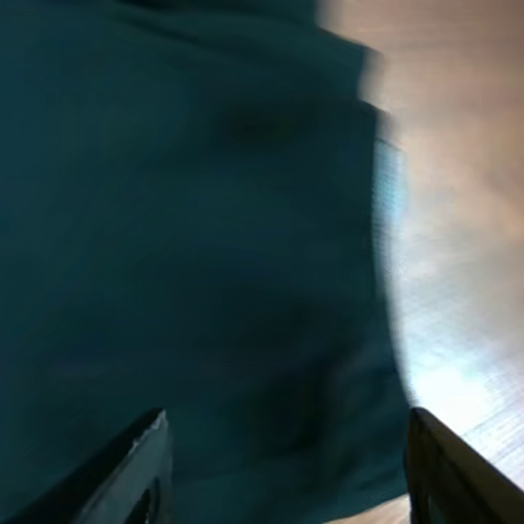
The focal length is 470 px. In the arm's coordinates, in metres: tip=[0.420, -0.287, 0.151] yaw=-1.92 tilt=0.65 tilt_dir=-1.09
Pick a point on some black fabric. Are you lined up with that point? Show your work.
Black fabric: at (98, 155)
Spot straight below the gripper: (145, 332)
Offset right in the image: about -0.023 m
Offset up in the image: about 0.085 m
Image right, in the arm's axes = (cos(yaw), sin(yaw)) = (cos(-1.92), sin(-1.92)) = (-0.342, -0.940)
Image up, in the arm's axes = (-sin(yaw), cos(yaw)) = (0.940, -0.342)
Move = offset right * image right + offset up * image up = -0.023 * (-0.342, -0.940) + 0.085 * (0.940, -0.342) = (0.088, -0.007) m
New position = tip + move = (0.420, -0.287) + (0.088, -0.007) = (0.508, -0.294) m
Distance to move = sqrt(0.088^2 + (-0.007)^2) = 0.088 m
Lined up (within 0.02 m)? 0.088 >= 0.02, so no
